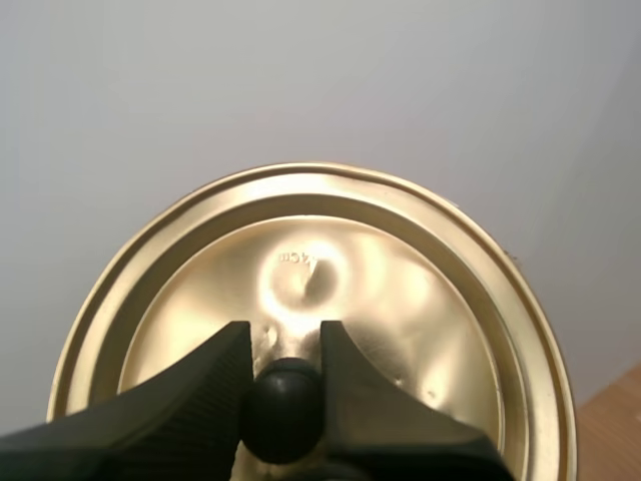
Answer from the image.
### how far away is the lid at column 401, row 301 from the camera in this shot
Give it in millimeters.
140

### The spot at column 336, row 87 and the spot at column 223, row 409: which one is nearer to the camera?
spot at column 223, row 409

### Let me know whether the spot at column 500, row 197 is farther from the camera than 900 mm.
No

### Guess how far the spot at column 449, row 65 is from the lens. Give it in millimeters.
336

### Which has the larger depth value, the spot at column 280, row 337 or the spot at column 624, row 375?
spot at column 624, row 375

### Quick one: depth of the spot at column 473, row 376 in millimeters?
131

### Estimate the real-world distance between the lid at column 401, row 301 and the spot at column 473, row 376. Give it in millimeters.
34

